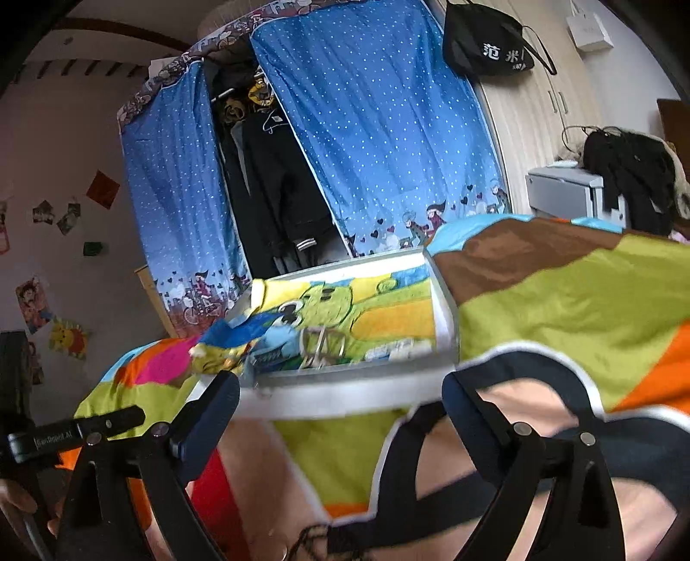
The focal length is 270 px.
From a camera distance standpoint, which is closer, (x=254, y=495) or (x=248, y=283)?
(x=254, y=495)

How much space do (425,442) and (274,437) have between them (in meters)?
0.164

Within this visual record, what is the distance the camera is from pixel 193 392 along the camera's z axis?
346mm

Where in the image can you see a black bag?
[487, 43]

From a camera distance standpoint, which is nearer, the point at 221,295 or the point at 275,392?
the point at 275,392

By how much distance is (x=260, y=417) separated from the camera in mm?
284

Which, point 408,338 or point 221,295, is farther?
point 221,295

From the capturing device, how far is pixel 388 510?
0.185 metres

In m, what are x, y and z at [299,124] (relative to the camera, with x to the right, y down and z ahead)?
(-0.148, -0.624, 0.785)

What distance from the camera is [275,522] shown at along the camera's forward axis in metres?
0.213

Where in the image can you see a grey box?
(561, 190)

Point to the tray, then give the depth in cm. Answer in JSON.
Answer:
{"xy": [345, 397], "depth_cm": 27.5}

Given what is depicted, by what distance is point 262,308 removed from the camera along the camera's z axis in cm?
49.5

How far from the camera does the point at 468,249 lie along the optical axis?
16.80 inches

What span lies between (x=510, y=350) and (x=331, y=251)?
1.046 m

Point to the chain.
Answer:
(315,540)

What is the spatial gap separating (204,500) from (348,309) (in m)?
0.354

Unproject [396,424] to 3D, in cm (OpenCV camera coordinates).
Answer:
(5.4, 11.9, 23.0)

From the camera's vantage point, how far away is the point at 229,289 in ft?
3.658

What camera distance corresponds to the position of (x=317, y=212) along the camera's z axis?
1056mm

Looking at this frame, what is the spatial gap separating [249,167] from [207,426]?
3.445 ft
